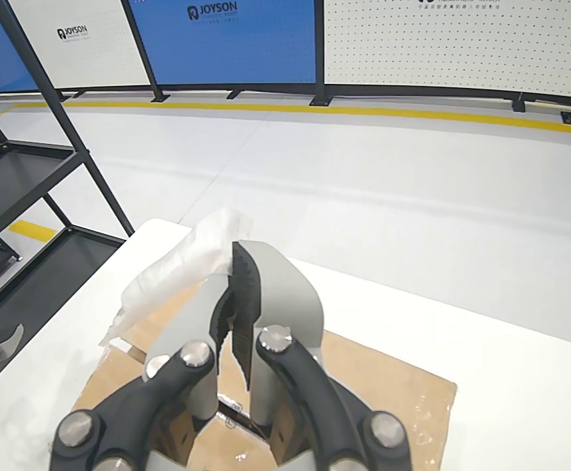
What's the depth of the spot at pixel x=111, y=287 in this frame? [inches] Leave out the unit.
23.5

What's the depth of the spot at pixel x=355, y=242 in this frame? [inches] Leave out the unit.
53.2

What's the depth of the spot at pixel x=496, y=343 in this frame? [inches] Leave out the unit.
18.9

What's the depth of the spot at pixel x=482, y=434 in this frame? [inches] Leave out the unit.
15.8

